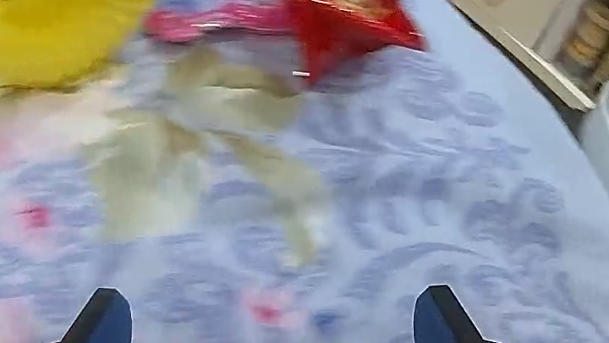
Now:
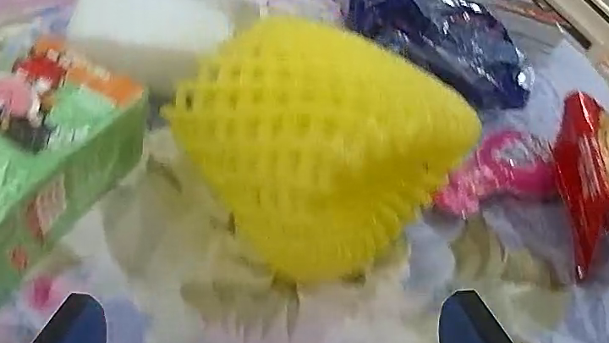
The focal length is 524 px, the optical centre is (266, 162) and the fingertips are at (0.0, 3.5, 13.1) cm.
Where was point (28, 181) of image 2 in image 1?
out of view
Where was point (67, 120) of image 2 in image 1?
out of view
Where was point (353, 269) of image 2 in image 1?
[65, 79]
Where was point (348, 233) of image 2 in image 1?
[46, 46]
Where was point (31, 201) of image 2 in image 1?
out of view
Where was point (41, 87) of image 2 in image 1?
out of view
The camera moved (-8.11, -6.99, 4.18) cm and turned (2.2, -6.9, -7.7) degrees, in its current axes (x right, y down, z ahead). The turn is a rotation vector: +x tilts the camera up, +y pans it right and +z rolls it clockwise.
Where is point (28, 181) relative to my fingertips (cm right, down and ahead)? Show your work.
In image 1: out of view, so can't triangulate
Estimated depth ≈ 13.1 cm
Right of the camera ≈ -6.4 cm
Down from the camera ≈ 0.5 cm
Offset = (right, down, depth) - fingertips = (-6.4, 0.5, 13.1) - (0.0, 3.5, 13.1) = (-6.4, -3.0, 0.0) cm
Between the fingers? no
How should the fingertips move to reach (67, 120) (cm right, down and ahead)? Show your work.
In image 1: out of view, so can't triangulate
Estimated depth ≈ 14.8 cm
Right of the camera ≈ -6.0 cm
Down from the camera ≈ -1.2 cm
Offset = (right, down, depth) - fingertips = (-6.0, -1.2, 14.8) - (0.0, 3.5, 13.1) = (-6.0, -4.7, 1.7) cm
Between the fingers? no
